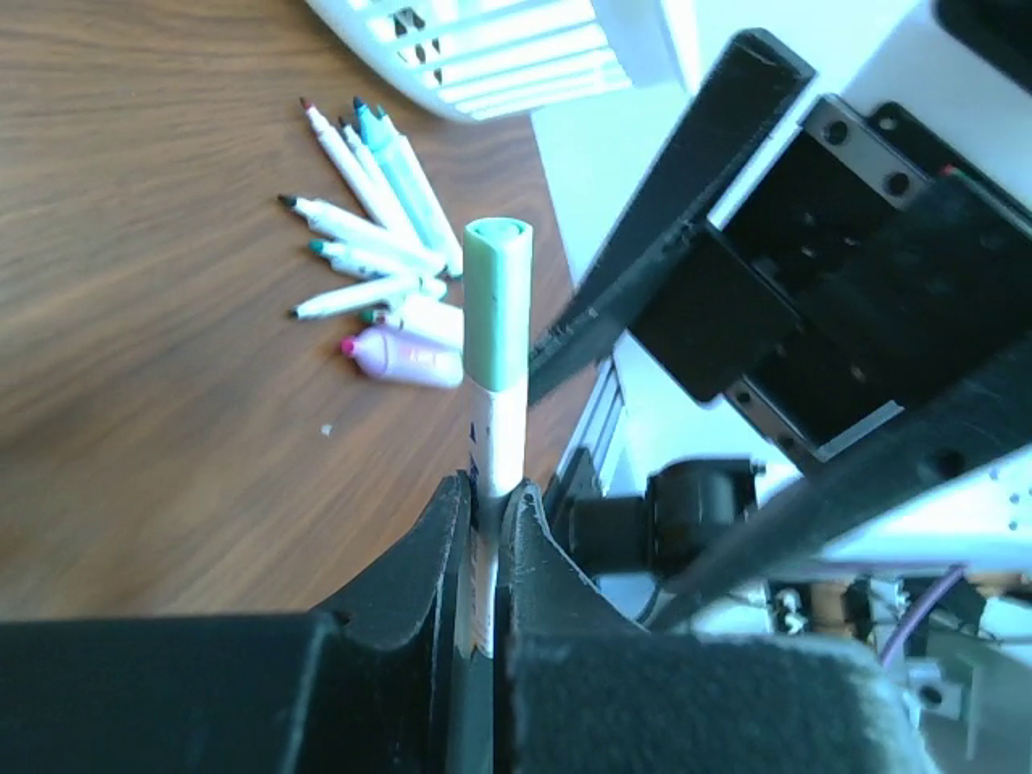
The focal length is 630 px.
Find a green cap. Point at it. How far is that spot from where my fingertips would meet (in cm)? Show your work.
Where the fingertips would meet: pixel (491, 496), depth ≈ 14.8 cm
Green cap: pixel (495, 242), depth ≈ 10.6 cm
Ahead = object depth - fingertip depth = 10.6 - 14.8 = -4.2 cm
Right of the fingertips ≈ 0.3 cm
Down from the fingertips ≈ -5.0 cm
Distance = √(ahead² + right² + down²) = √((-4.2)² + 0.3² + (-5.0)²) = 6.5 cm
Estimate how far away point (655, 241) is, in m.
0.166
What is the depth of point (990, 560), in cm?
39.6
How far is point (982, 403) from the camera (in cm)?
13.9
